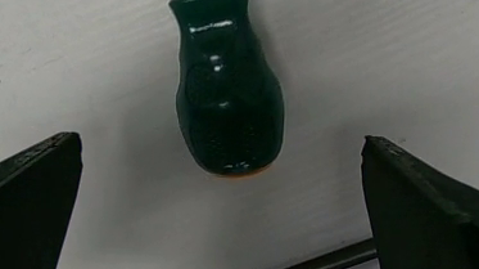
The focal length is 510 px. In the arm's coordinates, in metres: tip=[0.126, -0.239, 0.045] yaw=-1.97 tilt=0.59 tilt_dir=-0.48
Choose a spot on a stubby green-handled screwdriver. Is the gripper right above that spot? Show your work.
Stubby green-handled screwdriver: pixel (226, 79)
Spot straight below the gripper: (218, 141)
Error right in the image ≈ 0.003 m
Error up in the image ≈ 0.020 m
Image right, in the arm's axes = (cos(yaw), sin(yaw)) = (cos(-1.97), sin(-1.97)) = (-0.389, -0.921)
Image up, in the arm's axes = (-sin(yaw), cos(yaw)) = (0.921, -0.389)
Move = error right · image right + error up · image up = 0.003 · (-0.389, -0.921) + 0.020 · (0.921, -0.389) = (0.017, -0.011) m
Target = tip + move = (0.126, -0.239) + (0.017, -0.011) = (0.143, -0.250) m
Length of the move = √(0.017² + (-0.011)²) = 0.02025 m
Lined up (within 0.02 m)? 0.02025 ≥ 0.02, so no
